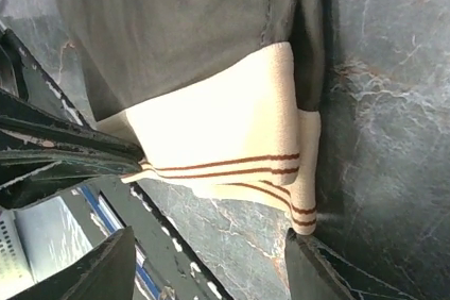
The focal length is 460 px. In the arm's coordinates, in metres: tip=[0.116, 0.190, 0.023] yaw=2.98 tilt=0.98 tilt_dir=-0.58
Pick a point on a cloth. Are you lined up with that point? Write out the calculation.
Cloth: at (190, 3)
Going straight down, the gripper lands at: (267, 212)
Gap right in the image ≈ -0.035 m
Gap up in the image ≈ 0.065 m
Image right, in the arm's axes = (cos(yaw), sin(yaw)) = (cos(2.98), sin(2.98)) = (-0.987, 0.161)
Image up, in the arm's axes = (-sin(yaw), cos(yaw)) = (-0.161, -0.987)
Move = gap right × image right + gap up × image up = -0.035 × (-0.987, 0.161) + 0.065 × (-0.161, -0.987) = (0.024, -0.070) m
Target = tip + move = (0.116, 0.190) + (0.024, -0.070) = (0.140, 0.120) m
Length of the move = √(0.024² + (-0.070)²) = 0.074 m
Lined up (within 0.02 m)? 0.074 ≥ 0.02, so no
